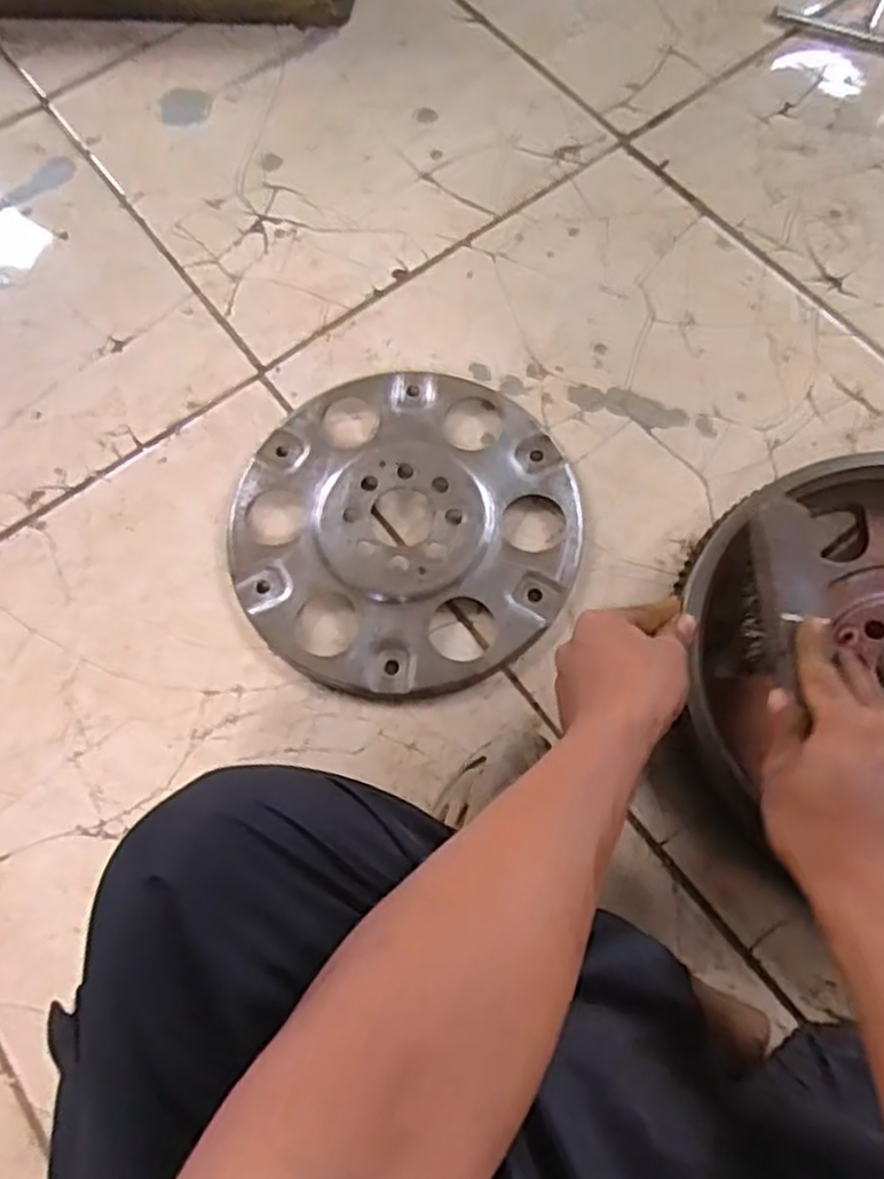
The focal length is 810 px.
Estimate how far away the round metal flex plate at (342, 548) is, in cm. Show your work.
Edges: (227, 536), (584, 536)
Physical size ≈ 27.3 cm
Size in pixels = 584 - 227 = 357 px
Depth = focal length · physical size / size in pixels = 810 · 27.3 / 357 = 61.9 cm
